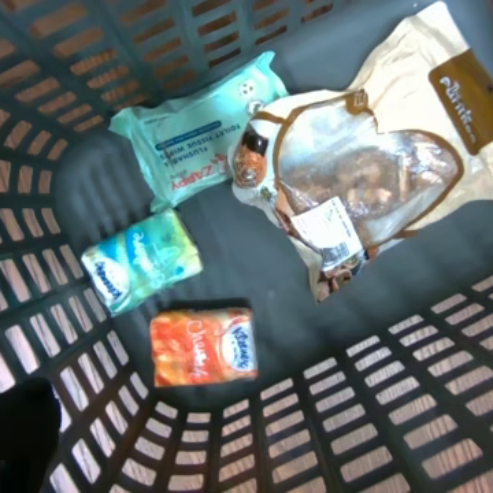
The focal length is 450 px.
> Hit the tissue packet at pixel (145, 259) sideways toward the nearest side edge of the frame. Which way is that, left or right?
left
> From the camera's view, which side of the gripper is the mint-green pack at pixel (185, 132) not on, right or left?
right
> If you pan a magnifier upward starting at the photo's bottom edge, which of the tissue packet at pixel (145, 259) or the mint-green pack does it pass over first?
the tissue packet
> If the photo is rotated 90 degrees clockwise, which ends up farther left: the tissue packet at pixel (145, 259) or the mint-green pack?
the tissue packet
